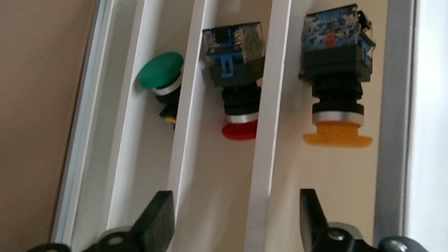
- Is the gripper pointing at the red-capped button near (239, 87) tightly enough, meaning within 0.03 m? Answer yes or no.
- no
- How deep is the red-capped button near (239, 87) relative to the fingertips, in the gripper's pointing direction?
- 0.057 m
